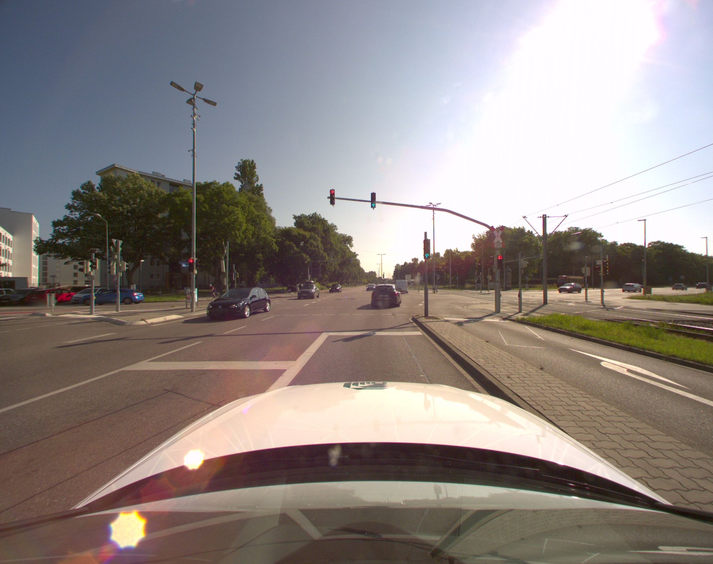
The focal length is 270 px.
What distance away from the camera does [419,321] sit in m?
9.70

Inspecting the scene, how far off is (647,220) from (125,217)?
63952 mm

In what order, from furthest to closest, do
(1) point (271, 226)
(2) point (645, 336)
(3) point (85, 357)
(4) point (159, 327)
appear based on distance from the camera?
(1) point (271, 226) > (4) point (159, 327) > (2) point (645, 336) > (3) point (85, 357)

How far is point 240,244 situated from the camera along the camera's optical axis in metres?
42.6

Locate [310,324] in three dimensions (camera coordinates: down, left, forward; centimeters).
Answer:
(163, 188, 991)

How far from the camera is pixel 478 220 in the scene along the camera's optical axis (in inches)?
585

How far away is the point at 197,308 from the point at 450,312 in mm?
15829

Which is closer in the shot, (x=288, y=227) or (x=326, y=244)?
(x=288, y=227)

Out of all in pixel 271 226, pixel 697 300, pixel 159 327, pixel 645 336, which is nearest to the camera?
pixel 645 336

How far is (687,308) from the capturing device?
17.0m

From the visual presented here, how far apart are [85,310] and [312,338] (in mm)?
20486

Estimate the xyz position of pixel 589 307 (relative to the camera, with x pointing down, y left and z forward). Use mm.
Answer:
(1824, -15556, 18187)

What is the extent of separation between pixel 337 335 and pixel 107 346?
19.8 feet

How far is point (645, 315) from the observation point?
45.2ft

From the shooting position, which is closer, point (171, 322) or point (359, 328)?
point (359, 328)

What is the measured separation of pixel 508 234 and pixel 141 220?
86935 mm

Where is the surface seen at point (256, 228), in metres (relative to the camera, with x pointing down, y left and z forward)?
(-8.75, 17.95, 45.57)

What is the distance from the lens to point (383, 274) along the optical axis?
51.1m

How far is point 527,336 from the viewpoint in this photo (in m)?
7.57

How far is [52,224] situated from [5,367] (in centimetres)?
4593

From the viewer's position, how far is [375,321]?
10.7m

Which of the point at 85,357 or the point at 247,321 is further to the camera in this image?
the point at 247,321

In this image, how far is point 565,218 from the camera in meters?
21.5
